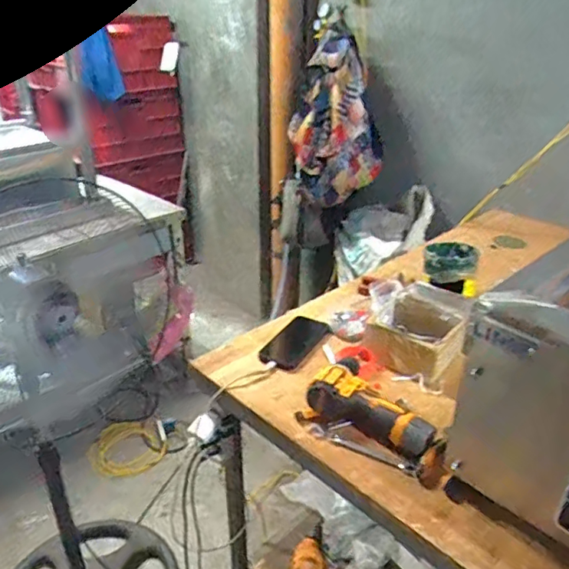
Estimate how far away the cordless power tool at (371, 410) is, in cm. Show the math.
Edge pixels: (317, 374), (419, 461)
Physical size parallel to the image plane ~ 22.0 cm
Size in the image = sqrt((419 - 317)**2 + (461 - 374)**2) = 134 px
Focal length ~ 540 px
Distance = focal length * physical size / size in the image = 540 * 22.0 / 134 = 88.7 cm
